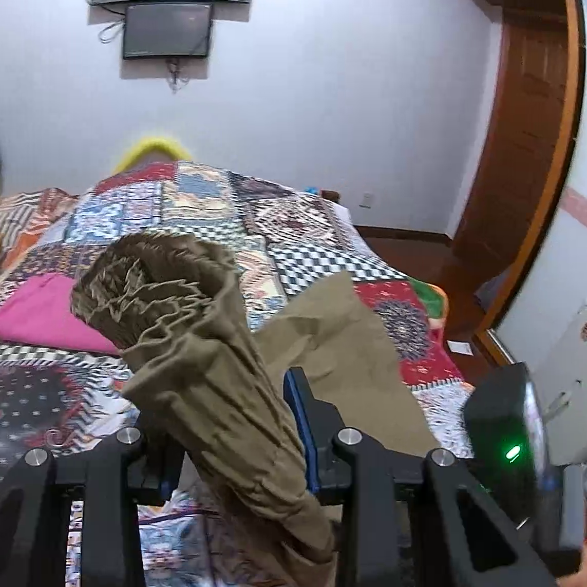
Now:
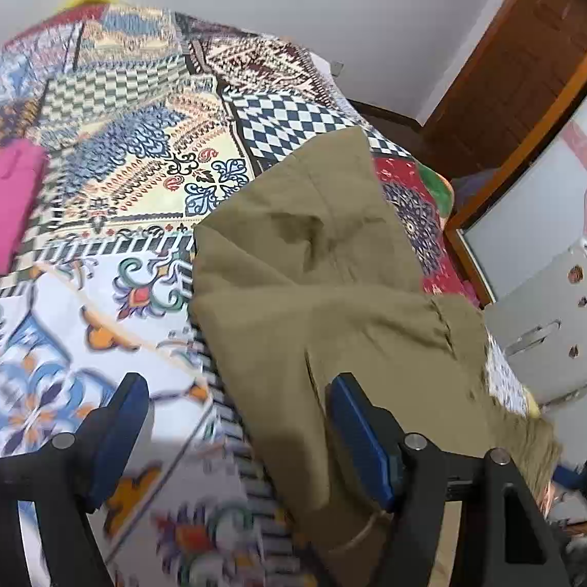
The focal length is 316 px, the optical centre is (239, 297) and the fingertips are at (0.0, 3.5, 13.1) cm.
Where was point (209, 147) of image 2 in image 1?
[260, 289]
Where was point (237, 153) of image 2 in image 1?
[278, 292]
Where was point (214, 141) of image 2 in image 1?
[263, 285]
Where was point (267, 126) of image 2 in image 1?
[297, 272]
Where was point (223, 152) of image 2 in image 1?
[269, 292]
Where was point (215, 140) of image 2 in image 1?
[264, 285]
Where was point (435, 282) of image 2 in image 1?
[422, 364]
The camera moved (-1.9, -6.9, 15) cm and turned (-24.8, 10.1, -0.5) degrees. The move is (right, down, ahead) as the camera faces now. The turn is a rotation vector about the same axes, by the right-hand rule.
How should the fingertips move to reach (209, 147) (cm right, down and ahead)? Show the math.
In image 1: (260, 289)
Lens distortion: too large to triangulate
Estimated depth ≈ 23.8 cm
Right of the camera ≈ -2.4 cm
Down from the camera ≈ -12.3 cm
From the fingertips = (right, down, depth) - fingertips = (-2.4, -12.3, 23.8) - (0.0, 3.5, 13.1) = (-2.4, -15.8, 10.7) cm
Between the fingers? no
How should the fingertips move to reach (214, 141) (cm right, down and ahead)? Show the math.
In image 1: (263, 285)
Lens distortion: too large to triangulate
Estimated depth ≈ 24.2 cm
Right of the camera ≈ -2.1 cm
Down from the camera ≈ -13.1 cm
From the fingertips = (right, down, depth) - fingertips = (-2.1, -13.1, 24.2) - (0.0, 3.5, 13.1) = (-2.1, -16.6, 11.1) cm
Between the fingers? no
